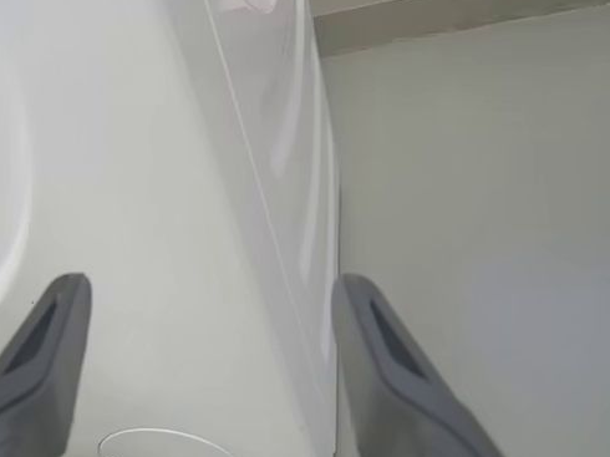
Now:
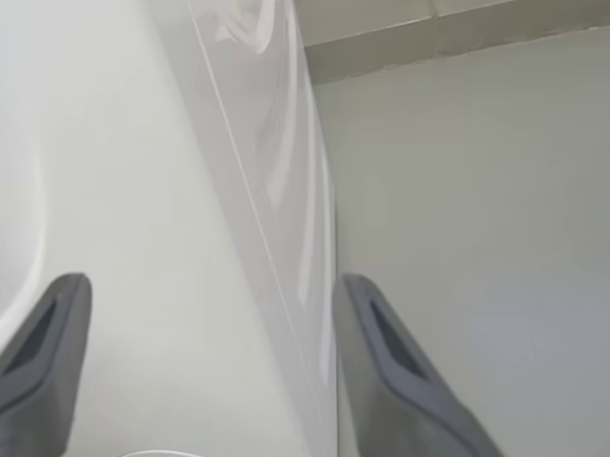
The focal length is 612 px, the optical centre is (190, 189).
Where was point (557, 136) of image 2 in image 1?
[570, 114]
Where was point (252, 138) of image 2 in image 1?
[255, 101]
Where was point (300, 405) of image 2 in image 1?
[300, 385]
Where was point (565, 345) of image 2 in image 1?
[575, 329]
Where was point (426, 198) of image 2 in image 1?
[433, 176]
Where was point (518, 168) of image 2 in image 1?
[530, 146]
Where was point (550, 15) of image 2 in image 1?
out of view
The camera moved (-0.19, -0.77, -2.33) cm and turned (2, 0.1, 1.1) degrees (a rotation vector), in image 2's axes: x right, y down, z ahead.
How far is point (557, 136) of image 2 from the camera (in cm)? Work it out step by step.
In image 1: (570, 114)
Lens distortion: small
With the camera's turn undone = (570, 114) rotated by (-2, -0.1, -1.1) degrees = (566, 128)
Parallax in x = 566 - 557 = 9 px, too small to triangulate
Depth by eye: about 73.9 cm
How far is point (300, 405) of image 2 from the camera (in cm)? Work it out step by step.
In image 1: (300, 385)
Lens distortion: small
With the camera's turn undone = (300, 385) rotated by (-2, -0.1, -1.1) degrees = (304, 407)
Parallax in x = 304 - 300 = 4 px, too small to triangulate
Depth by eye: about 39.8 cm
